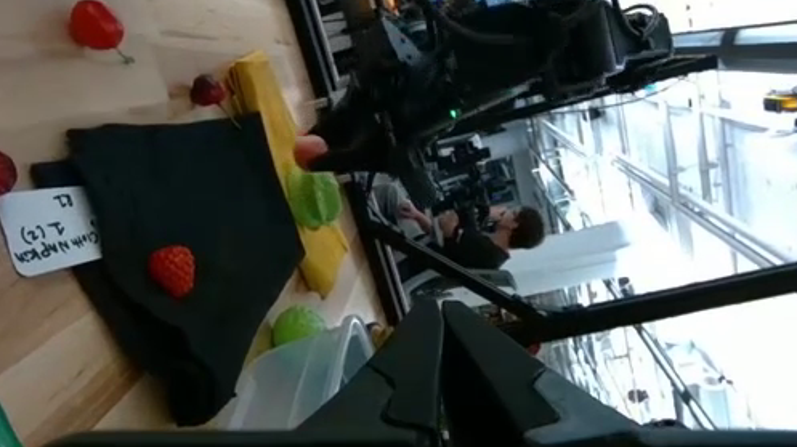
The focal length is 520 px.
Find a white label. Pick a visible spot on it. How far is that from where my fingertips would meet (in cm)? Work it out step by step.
Where the fingertips would meet: pixel (449, 327), depth ≈ 11.0 cm
White label: pixel (50, 236), depth ≈ 22.5 cm
Ahead = object depth − fingertip depth = 22.5 − 11.0 = 11.5 cm
Right of the fingertips ≈ -16.3 cm
Down from the fingertips ≈ -1.9 cm
Total distance = √(ahead² + right² + down²) = √(11.5² + (-16.3)² + (-1.9)²) = 20.0 cm
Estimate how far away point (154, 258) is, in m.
0.279
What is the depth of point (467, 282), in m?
0.799
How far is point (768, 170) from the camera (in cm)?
290.3
